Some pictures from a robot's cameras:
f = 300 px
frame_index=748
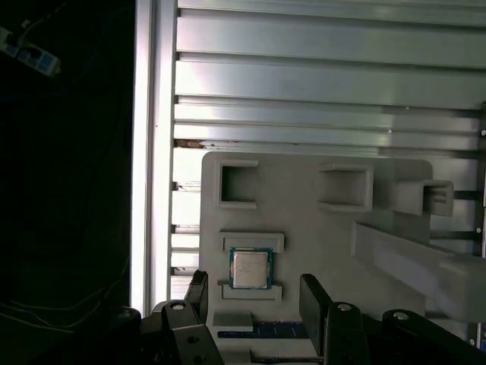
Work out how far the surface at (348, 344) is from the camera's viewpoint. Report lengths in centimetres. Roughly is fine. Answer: 9
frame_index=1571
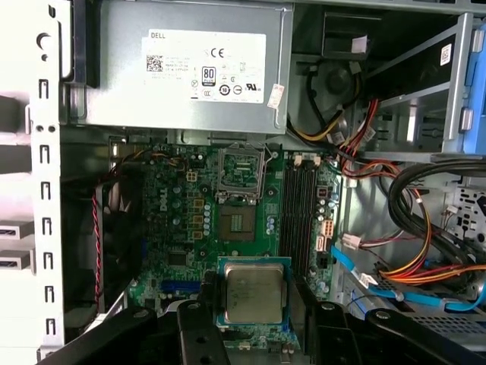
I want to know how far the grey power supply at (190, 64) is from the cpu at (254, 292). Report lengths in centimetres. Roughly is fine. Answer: 14
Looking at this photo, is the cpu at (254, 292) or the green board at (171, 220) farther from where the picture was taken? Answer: green board
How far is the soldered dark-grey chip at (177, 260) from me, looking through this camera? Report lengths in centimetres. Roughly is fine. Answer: 35
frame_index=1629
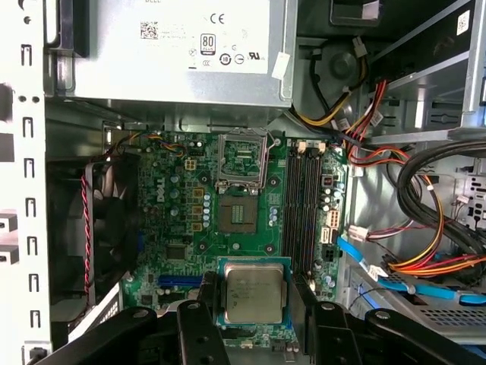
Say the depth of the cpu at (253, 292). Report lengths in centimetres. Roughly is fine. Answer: 15
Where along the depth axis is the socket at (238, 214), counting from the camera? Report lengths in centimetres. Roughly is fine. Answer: 33
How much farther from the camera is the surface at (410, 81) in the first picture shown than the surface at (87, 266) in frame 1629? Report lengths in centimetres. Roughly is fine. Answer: 11
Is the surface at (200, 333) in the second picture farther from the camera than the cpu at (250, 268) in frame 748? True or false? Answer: False.
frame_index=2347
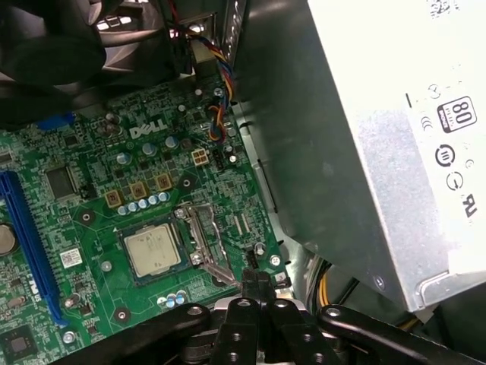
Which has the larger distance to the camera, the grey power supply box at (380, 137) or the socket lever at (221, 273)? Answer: socket lever
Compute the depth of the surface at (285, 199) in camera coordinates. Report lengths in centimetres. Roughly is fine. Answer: 20
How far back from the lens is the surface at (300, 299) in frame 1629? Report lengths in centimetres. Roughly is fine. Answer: 13
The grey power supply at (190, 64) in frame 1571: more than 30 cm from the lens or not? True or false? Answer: False.
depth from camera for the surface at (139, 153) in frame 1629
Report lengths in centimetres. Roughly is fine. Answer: 32
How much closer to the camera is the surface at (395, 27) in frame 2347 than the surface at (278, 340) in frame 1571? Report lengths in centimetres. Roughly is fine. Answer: 28
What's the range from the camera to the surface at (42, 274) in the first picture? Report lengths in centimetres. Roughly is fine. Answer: 111
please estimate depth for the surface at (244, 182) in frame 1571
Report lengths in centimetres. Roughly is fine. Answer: 34
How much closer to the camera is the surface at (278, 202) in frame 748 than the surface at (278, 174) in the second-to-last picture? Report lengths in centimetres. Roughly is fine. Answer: 5
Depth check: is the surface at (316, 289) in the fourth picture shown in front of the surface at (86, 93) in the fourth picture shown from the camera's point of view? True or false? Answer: False.
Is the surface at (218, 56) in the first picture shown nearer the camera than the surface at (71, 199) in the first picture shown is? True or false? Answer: True.
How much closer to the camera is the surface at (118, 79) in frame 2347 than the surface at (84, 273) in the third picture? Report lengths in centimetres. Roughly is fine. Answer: 3
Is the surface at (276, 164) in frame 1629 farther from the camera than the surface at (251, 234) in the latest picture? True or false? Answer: True.
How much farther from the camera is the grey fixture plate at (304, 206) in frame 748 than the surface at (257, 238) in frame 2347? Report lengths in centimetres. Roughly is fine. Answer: 5
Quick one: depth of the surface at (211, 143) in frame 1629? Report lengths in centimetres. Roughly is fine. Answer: 32
